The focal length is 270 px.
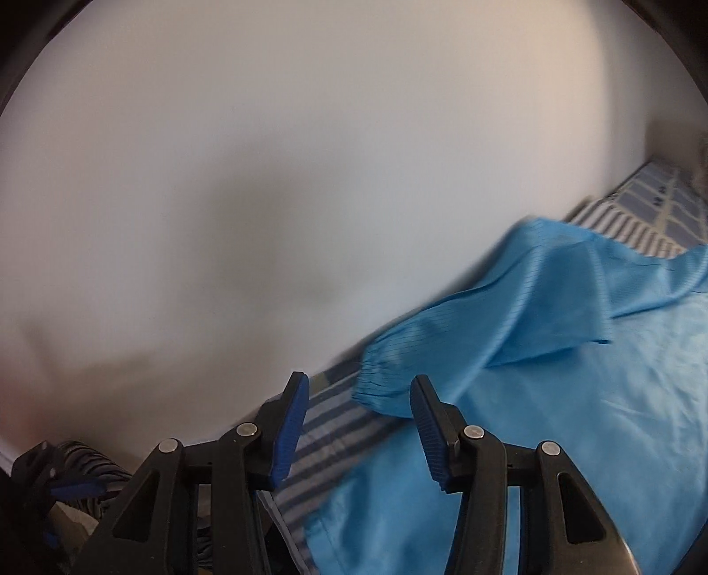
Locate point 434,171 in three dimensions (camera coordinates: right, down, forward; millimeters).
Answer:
(78, -127, 237)

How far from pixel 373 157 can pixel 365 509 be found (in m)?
0.282

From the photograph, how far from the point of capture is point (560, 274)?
0.843ft

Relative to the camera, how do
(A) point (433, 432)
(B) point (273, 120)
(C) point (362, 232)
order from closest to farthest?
(A) point (433, 432) → (B) point (273, 120) → (C) point (362, 232)

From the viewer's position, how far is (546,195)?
0.321m

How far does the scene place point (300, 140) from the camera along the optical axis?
0.582 ft

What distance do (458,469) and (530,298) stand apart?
26.1 cm

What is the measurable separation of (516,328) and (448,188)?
163 mm

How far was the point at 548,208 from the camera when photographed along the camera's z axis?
0.339 metres

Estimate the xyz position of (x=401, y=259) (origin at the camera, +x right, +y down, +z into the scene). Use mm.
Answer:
(48, -44, 283)

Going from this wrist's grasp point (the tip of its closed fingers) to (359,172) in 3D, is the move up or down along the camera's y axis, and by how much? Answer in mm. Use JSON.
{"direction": "up", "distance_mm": 145}

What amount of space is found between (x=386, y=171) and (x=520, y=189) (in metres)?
0.210

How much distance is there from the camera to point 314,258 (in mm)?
242

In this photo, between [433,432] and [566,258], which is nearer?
[433,432]

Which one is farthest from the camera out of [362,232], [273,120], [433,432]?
[362,232]

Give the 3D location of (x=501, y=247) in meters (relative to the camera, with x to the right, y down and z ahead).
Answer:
(0.201, -0.074, 0.334)

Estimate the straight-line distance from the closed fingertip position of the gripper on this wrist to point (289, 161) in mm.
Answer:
161

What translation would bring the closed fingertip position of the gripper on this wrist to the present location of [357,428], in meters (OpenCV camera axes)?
(0.001, 0.077, 0.099)

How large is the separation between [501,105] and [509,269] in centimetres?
19.5

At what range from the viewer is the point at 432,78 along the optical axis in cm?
17.6

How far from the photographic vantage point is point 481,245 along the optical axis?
1.040 feet

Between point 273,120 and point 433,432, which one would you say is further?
point 273,120

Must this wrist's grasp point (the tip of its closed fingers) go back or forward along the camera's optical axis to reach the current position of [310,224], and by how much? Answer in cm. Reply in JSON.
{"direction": "forward", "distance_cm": 9.3}

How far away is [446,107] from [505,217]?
0.571ft

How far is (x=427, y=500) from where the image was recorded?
0.164 meters

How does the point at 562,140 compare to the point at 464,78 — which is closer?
the point at 464,78

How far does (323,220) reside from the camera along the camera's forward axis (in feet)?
0.739
